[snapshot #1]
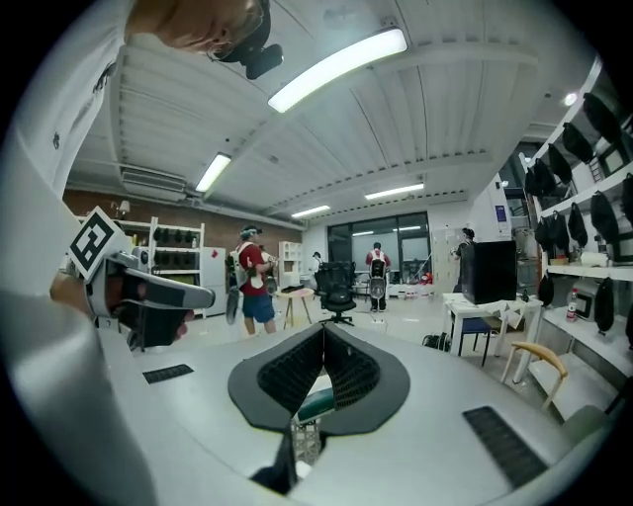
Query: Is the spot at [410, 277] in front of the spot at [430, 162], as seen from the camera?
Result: No.
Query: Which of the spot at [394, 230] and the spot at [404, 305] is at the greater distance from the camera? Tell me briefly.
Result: The spot at [394, 230] is farther.
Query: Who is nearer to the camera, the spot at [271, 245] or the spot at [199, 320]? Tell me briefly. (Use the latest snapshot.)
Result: The spot at [199, 320] is nearer the lens.
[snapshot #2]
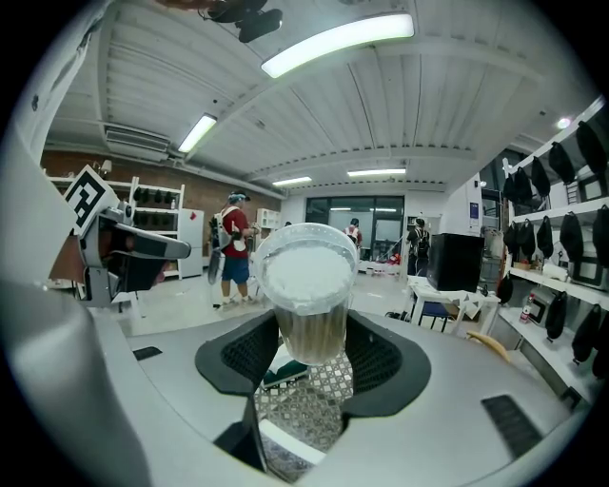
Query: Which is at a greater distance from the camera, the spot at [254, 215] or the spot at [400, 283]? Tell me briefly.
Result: The spot at [254, 215] is the more distant one.
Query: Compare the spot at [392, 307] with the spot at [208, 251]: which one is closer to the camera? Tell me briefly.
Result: It's the spot at [392, 307].
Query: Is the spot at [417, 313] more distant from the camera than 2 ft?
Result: Yes.
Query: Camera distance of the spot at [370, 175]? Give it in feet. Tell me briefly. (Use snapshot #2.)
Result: Close to 12 ft.
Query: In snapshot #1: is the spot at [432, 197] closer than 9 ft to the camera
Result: No.
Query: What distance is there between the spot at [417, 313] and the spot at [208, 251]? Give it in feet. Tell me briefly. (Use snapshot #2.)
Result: I get 15 ft.
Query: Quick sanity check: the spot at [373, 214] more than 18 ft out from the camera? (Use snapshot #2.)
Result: No.
